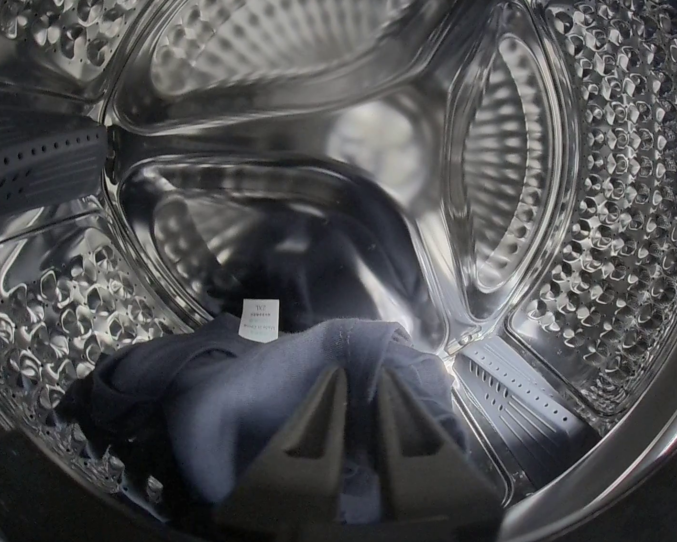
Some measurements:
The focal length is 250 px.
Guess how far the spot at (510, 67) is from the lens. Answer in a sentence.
I'd say 176 mm.

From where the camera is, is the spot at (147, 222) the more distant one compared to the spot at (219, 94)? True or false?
True

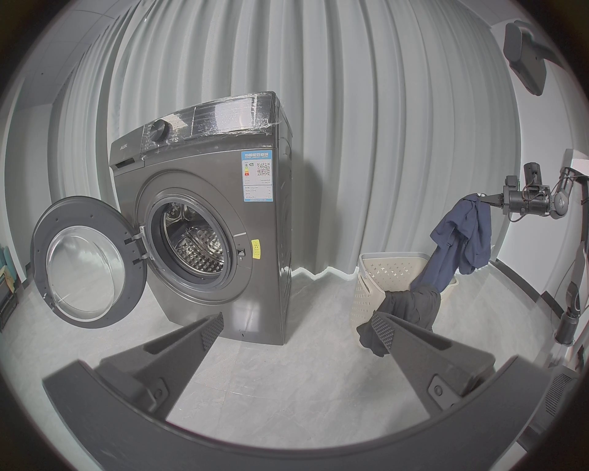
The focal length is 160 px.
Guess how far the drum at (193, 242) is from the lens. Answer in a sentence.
I'd say 708 mm.

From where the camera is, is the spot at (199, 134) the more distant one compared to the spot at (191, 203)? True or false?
False

